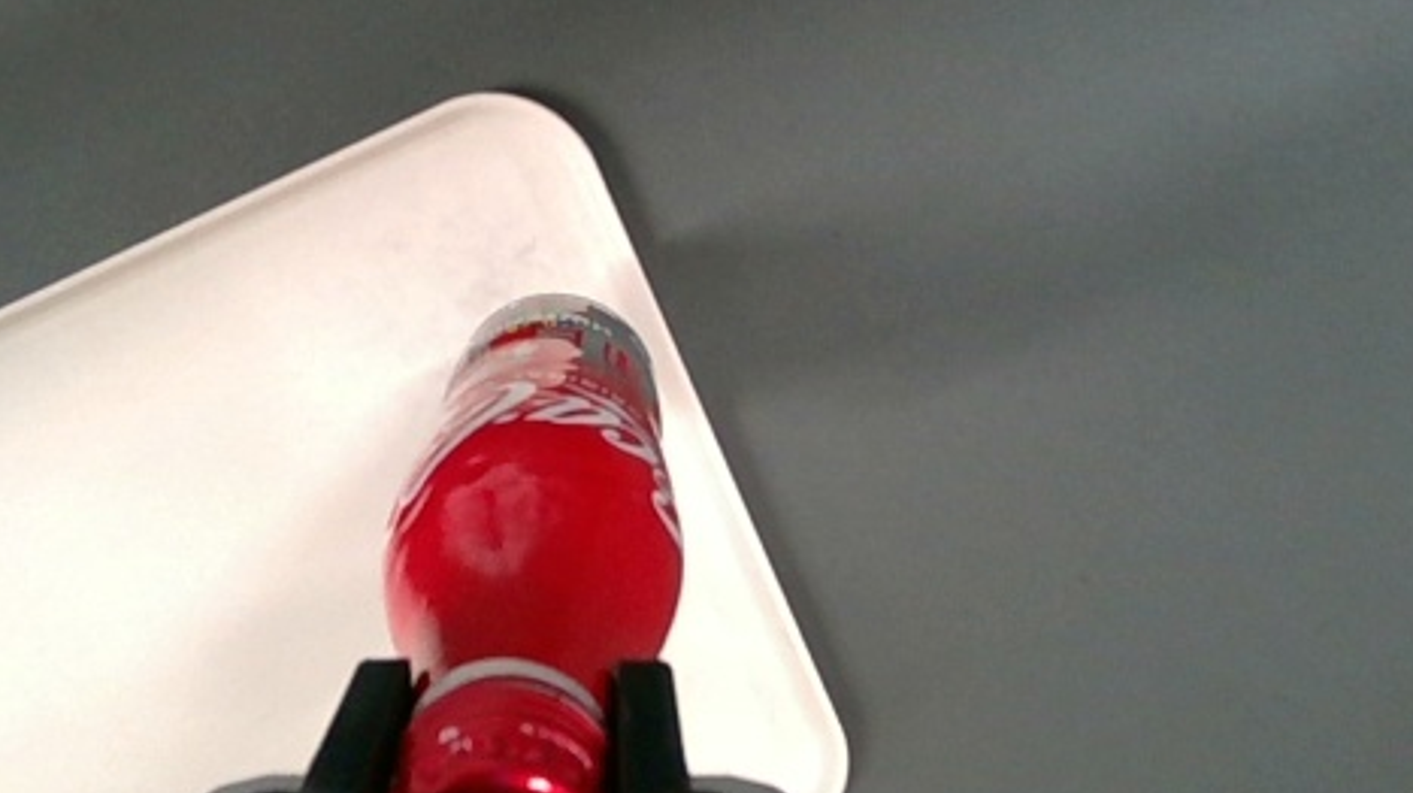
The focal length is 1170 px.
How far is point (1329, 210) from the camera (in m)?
0.347
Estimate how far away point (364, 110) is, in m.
0.358
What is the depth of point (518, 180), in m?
0.359
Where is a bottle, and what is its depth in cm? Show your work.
Position in the image: (534, 570)
Edge pixels: (391, 631), (663, 634)
Apparent size = √((663 − 391)² + (634 − 631)²) = 272 px
Actual size ≈ 3.9 cm
Distance = focal length × actual size / apparent size = 1170 × 3.9 / 272 = 16.8 cm
